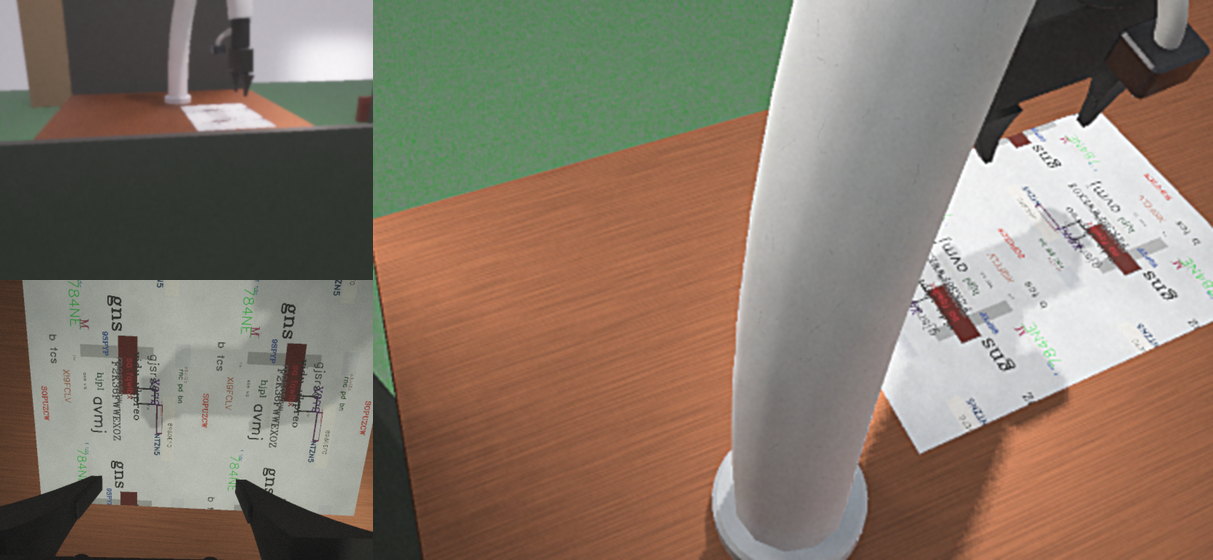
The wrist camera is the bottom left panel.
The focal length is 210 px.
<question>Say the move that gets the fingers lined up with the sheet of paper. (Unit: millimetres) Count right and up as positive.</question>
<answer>[+26, +63]</answer>
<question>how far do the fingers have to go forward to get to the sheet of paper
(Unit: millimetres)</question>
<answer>64</answer>
